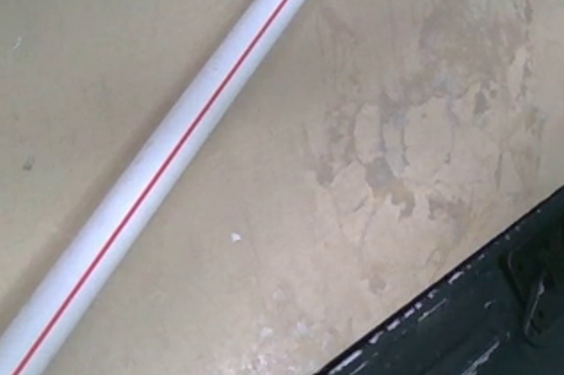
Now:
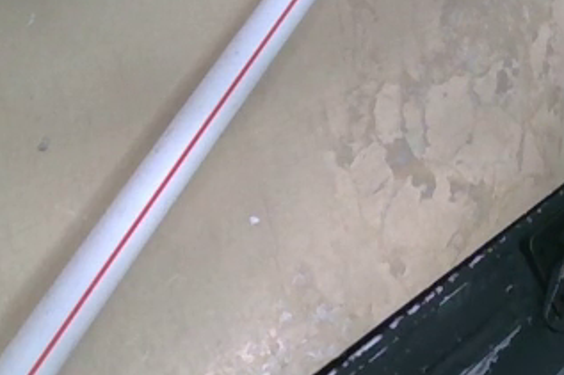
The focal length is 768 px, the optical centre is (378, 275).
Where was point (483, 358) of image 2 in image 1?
[462, 373]
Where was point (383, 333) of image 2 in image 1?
[363, 348]
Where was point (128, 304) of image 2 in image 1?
[111, 319]
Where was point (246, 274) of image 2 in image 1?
[227, 290]
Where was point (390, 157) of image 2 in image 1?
[370, 176]
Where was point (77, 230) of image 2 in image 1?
[61, 246]
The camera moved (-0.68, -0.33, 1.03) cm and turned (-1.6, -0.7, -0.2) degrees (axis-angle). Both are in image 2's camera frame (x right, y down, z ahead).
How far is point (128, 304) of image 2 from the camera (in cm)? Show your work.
Same point in image 1: (111, 319)
Lens distortion: small
Corrected for the turn = (111, 319) rotated by (1.6, 0.7, 0.2) degrees = (122, 296)
Disparity in y = 296 - 304 = -8 px, too small to triangulate
Estimated depth: about 38.8 cm
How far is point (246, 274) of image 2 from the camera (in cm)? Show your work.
Same point in image 1: (227, 290)
Lens distortion: small
Corrected for the turn = (227, 290) rotated by (1.6, 0.7, 0.2) degrees = (237, 268)
Disparity in x = 237 - 246 = -9 px, too small to triangulate
Estimated depth: about 43.1 cm
